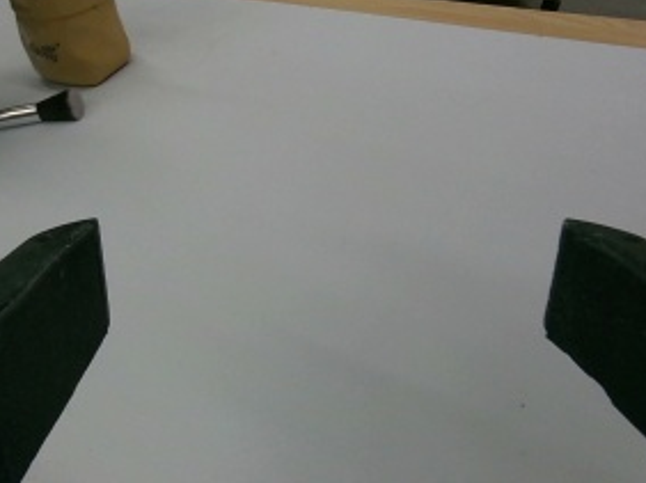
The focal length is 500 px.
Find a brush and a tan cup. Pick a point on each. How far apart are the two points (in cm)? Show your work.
Brush: pixel (60, 108), depth ≈ 36.0 cm
Tan cup: pixel (67, 19), depth ≈ 36.5 cm
Difference across the image ≈ 6.7 cm
Depth difference = 36.5 - 36.0 = 0.5 cm
Distance = √(difference across the image² + depth difference²) = √(6.7² + 0.5²) = 6.7 cm
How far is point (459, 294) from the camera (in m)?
0.222
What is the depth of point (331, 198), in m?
0.276
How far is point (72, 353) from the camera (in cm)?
8.1
